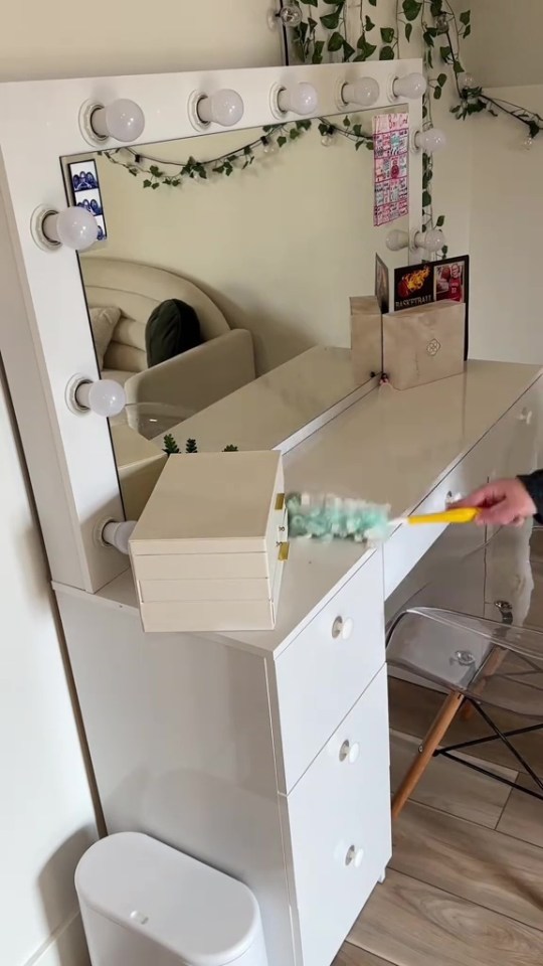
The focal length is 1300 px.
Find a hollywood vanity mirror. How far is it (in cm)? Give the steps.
Pixel: (232, 280)
Opposite edges: (127, 515), (368, 81)
Apparent span = sqrt((368 - 127)^2 + (515 - 81)^2) = 496 px
Real span ≈ 87.4 cm
Depth = focal length * real span / apparent span = 1300 * 87.4 / 496 = 229.1 cm
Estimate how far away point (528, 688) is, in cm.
220.8
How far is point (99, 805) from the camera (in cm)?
225.5
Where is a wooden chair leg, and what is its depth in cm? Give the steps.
Pixel: (426, 751)
Opposite edges: (392, 817), (459, 693)
Apparent span = sqrt((459 - 392)^2 + (817 - 693)^2) = 141 px
Real span ≈ 25.6 cm
Depth = focal length * real span / apparent span = 1300 * 25.6 / 141 = 236.0 cm
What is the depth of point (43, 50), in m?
1.903
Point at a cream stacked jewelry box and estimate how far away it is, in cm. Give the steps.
Pixel: (212, 543)
Opposite edges: (184, 630), (240, 453)
Apparent span = sqrt((240 - 184)^2 + (630 - 453)^2) = 186 px
Real span ≈ 26.7 cm
Depth = focal length * real span / apparent span = 1300 * 26.7 / 186 = 186.6 cm
